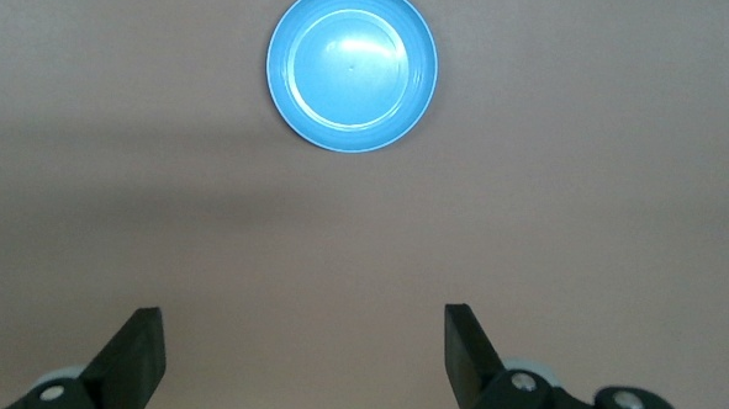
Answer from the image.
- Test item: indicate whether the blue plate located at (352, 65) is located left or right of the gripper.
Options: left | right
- right
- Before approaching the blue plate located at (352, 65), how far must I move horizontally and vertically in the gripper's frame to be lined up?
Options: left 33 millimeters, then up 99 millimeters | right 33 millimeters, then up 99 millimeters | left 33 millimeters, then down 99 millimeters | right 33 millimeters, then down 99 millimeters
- right 33 millimeters, then up 99 millimeters
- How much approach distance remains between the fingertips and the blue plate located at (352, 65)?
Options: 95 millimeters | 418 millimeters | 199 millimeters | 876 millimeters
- 418 millimeters
